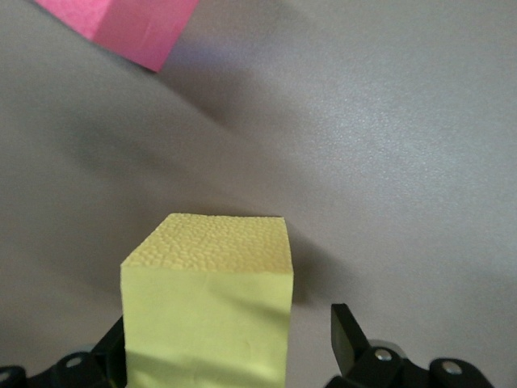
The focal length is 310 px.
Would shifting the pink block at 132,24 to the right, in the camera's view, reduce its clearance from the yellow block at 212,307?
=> yes
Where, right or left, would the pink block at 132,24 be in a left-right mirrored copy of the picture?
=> right
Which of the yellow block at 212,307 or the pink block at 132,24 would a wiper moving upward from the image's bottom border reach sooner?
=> the yellow block
